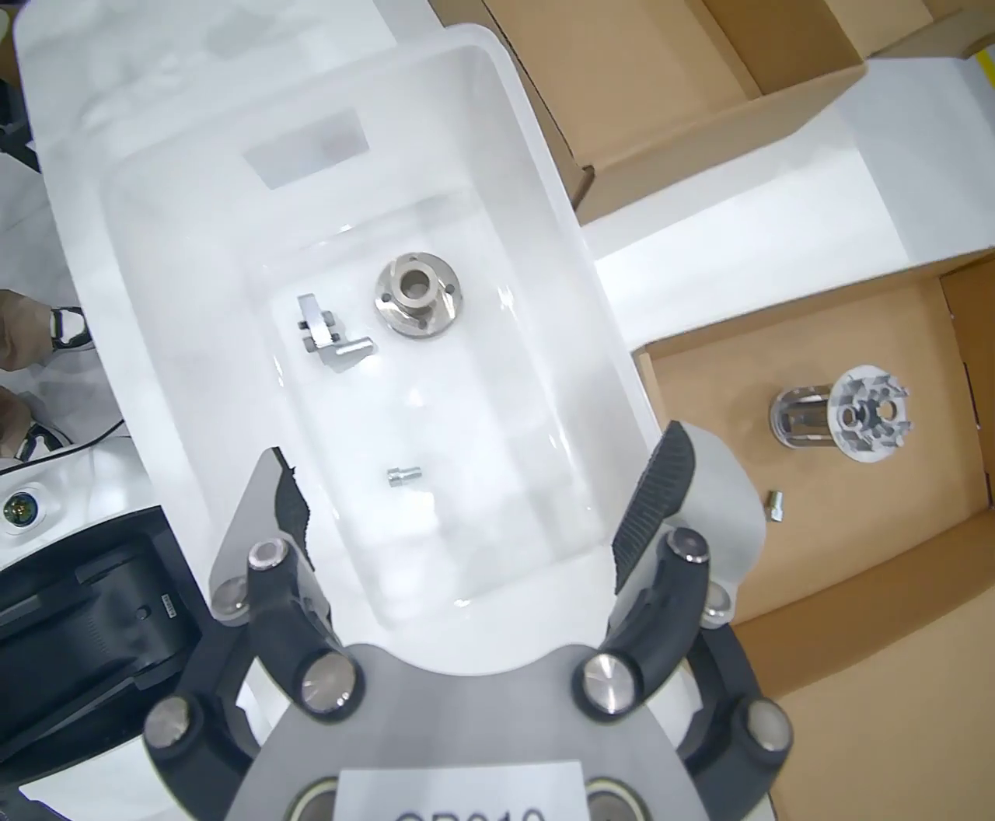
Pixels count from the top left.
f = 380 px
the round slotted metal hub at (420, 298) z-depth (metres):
0.238
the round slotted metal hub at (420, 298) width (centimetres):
5.6
